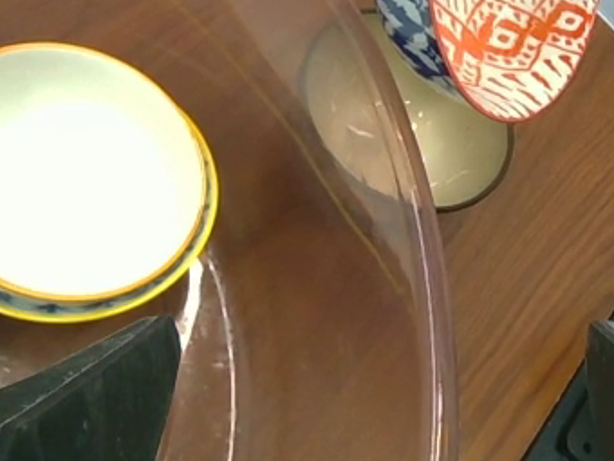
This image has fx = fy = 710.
distance from camera to the spot at pixel (44,331)? In millimeters, please. Answer in JSON.
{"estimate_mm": 352}

For this image, determine the depth of the spot at pixel (602,223). In millimeters, please. Answer in JSON.
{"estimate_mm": 485}

Which one is more distant from the lens: the spot at pixel (6,140) or the spot at pixel (562,281)? Answer in JSON.
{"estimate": "spot at pixel (562,281)"}

Order the spot at pixel (365,167) and the spot at pixel (425,326) by distance to the camera: which is closest? Answer in JSON.
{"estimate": "spot at pixel (425,326)"}

At what distance from the camera does the spot at pixel (414,228) appear? In millimeters, please. Answer in JSON.
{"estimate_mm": 247}

I'm wondering how far the spot at pixel (562,281) is from the spot at pixel (365,167). In millimeters, please. Answer in JSON.
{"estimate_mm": 236}

